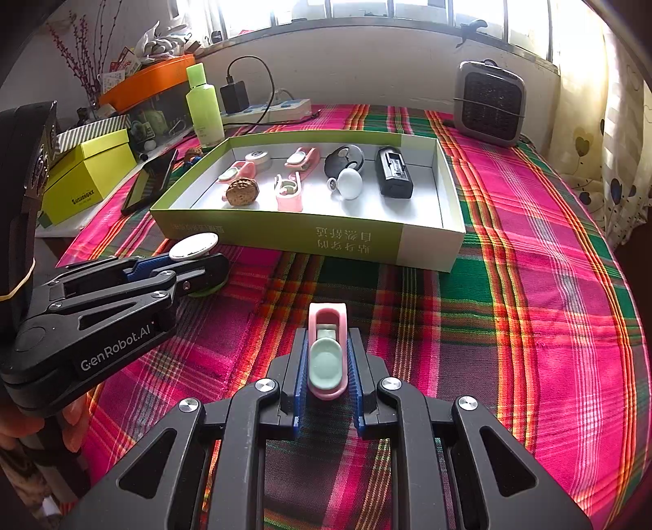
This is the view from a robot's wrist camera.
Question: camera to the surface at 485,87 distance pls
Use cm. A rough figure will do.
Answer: That's 23 cm.

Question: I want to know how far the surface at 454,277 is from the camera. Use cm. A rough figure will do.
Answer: Roughly 15 cm from the viewpoint.

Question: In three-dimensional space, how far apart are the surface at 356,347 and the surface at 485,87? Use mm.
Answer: Looks like 399 mm.

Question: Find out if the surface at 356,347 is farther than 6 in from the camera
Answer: no

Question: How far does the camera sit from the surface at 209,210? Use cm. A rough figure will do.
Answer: The camera is 16 cm from the surface at 209,210.

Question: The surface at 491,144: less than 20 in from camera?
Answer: yes

